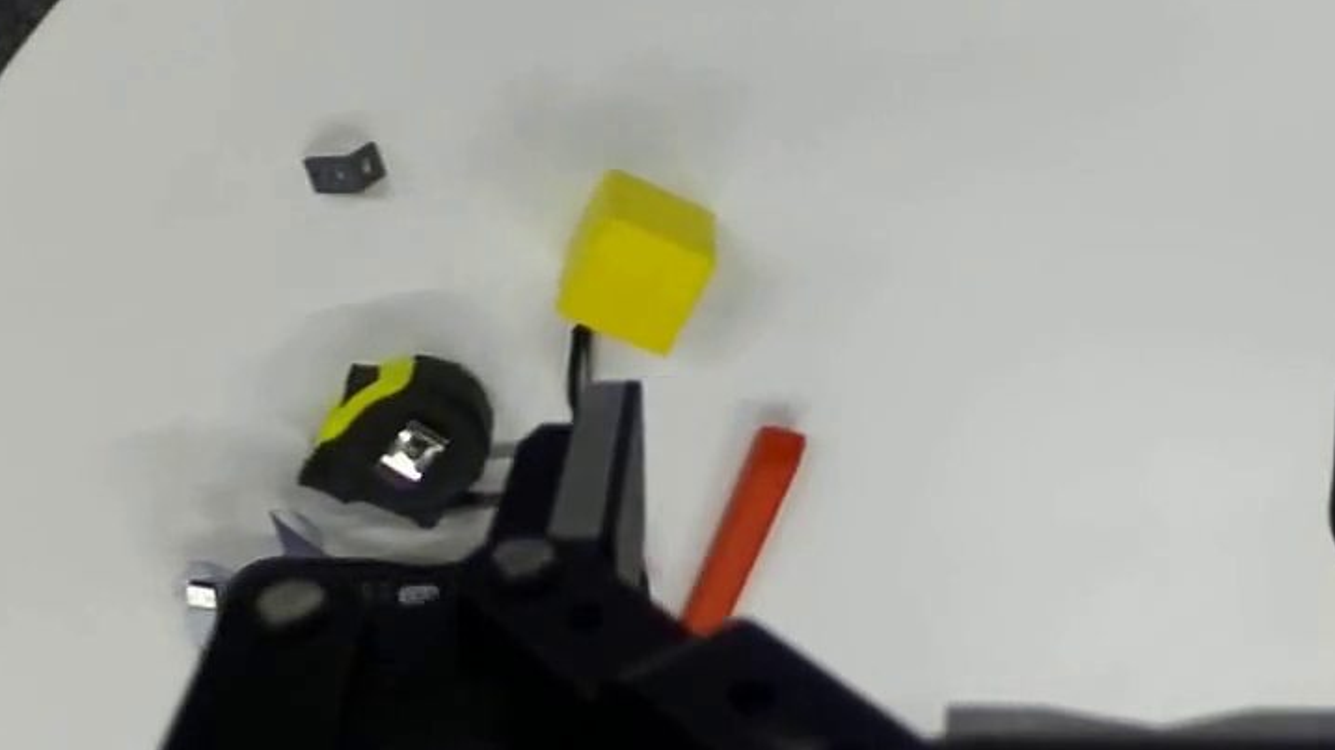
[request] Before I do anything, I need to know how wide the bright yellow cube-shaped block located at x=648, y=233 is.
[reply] Maybe 5.5 centimetres.
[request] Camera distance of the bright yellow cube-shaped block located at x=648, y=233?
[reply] It's 49.9 centimetres away.
